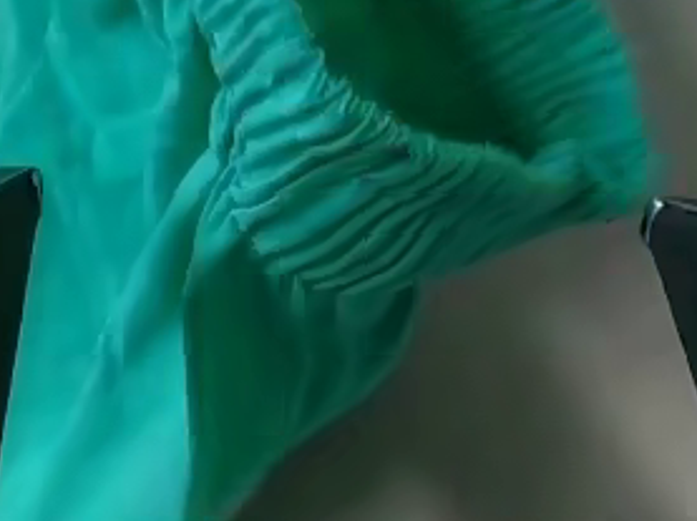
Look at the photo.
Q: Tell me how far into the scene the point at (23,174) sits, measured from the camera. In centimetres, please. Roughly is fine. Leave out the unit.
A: 9
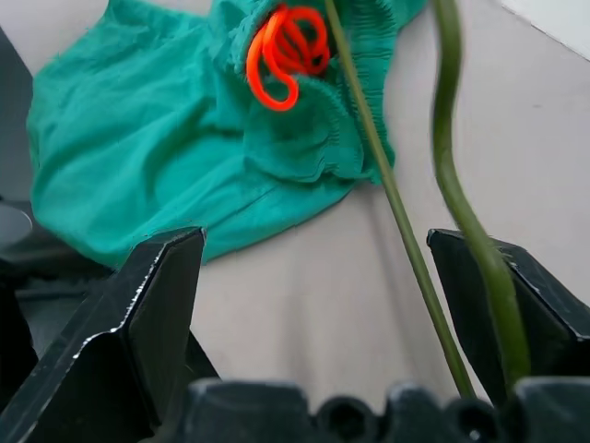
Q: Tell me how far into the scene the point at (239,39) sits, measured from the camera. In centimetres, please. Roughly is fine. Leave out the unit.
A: 18
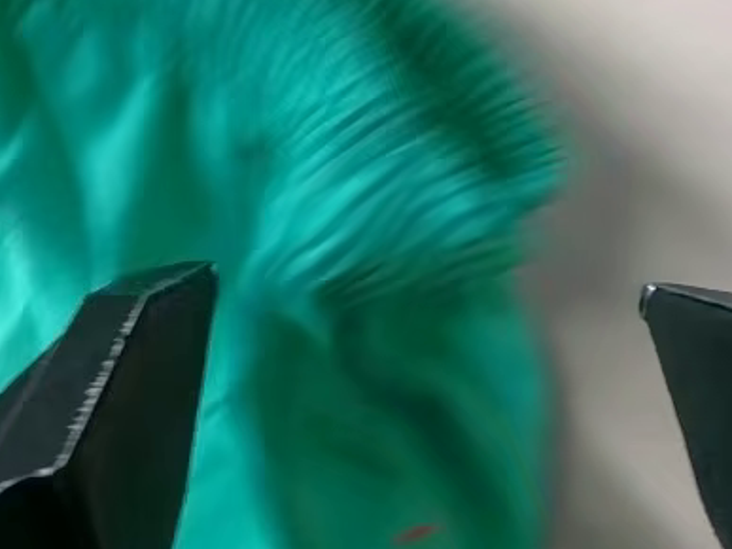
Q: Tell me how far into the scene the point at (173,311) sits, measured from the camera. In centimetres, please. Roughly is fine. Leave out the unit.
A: 8
